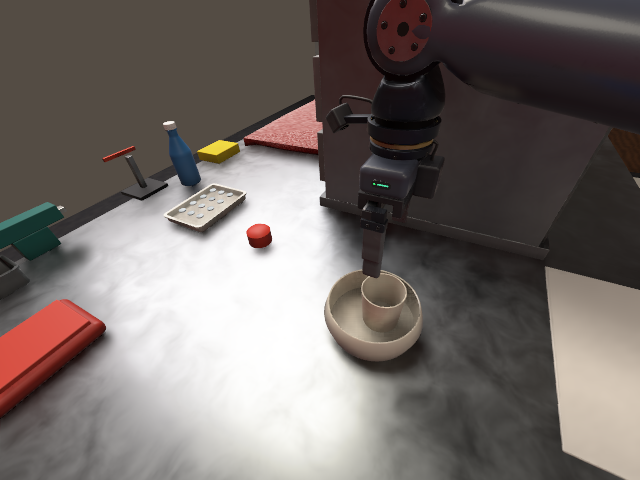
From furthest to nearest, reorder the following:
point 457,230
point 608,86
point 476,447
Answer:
point 457,230 > point 476,447 > point 608,86

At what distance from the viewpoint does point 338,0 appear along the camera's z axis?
1.561ft

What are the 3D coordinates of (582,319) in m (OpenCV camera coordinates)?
(0.435, 0.132, 0.464)

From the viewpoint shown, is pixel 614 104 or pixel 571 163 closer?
pixel 614 104

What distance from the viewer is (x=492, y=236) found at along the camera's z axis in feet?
1.953

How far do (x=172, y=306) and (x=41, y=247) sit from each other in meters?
0.425

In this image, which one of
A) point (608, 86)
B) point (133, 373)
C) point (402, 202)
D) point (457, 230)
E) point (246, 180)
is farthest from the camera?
point (246, 180)

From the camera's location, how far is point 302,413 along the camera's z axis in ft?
1.257

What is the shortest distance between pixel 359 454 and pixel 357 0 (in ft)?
2.201

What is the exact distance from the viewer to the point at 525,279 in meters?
0.540

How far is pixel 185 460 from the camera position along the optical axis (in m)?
0.350

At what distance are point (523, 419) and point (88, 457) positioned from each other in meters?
0.562

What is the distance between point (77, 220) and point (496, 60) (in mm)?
3035

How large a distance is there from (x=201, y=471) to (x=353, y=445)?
0.188m

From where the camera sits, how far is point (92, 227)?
2.481ft

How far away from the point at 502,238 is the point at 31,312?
37.59 inches

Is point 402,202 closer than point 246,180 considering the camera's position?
Yes

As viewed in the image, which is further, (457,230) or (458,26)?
(457,230)

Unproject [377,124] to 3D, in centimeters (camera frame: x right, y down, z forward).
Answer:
(5.7, -11.4, 27.7)

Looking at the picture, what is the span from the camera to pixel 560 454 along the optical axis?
0.334 metres

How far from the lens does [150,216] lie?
2.567ft

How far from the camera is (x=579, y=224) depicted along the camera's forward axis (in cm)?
65.5

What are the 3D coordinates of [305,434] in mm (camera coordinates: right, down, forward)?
(-19, 253, 364)
